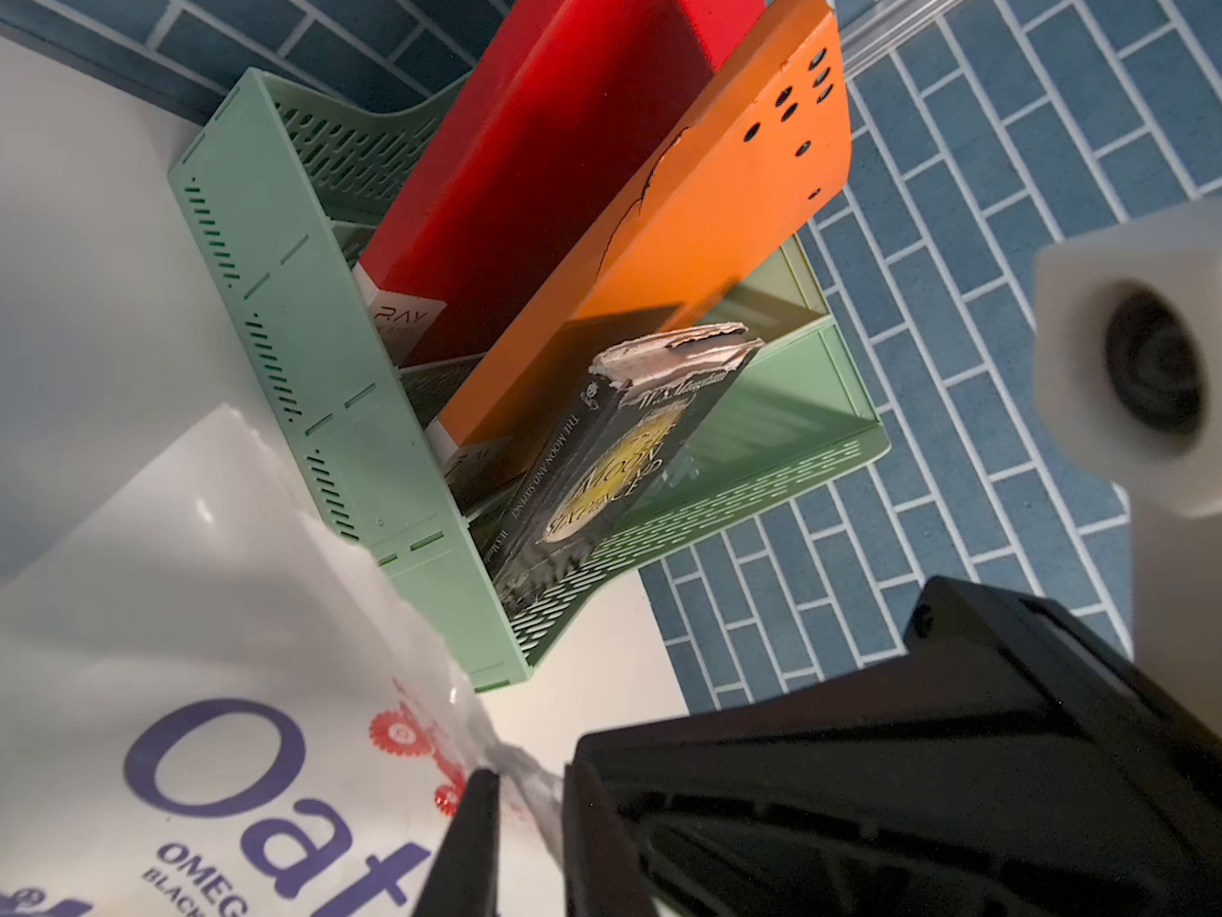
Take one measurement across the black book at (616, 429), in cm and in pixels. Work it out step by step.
Actual size ≈ 16.1 cm
Opposite edges: (494, 585), (698, 326)
Size in pixels = sqrt((698 - 494)^2 + (585 - 326)^2) = 330 px
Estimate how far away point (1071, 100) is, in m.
0.518
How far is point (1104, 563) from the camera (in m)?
0.511
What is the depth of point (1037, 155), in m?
0.530
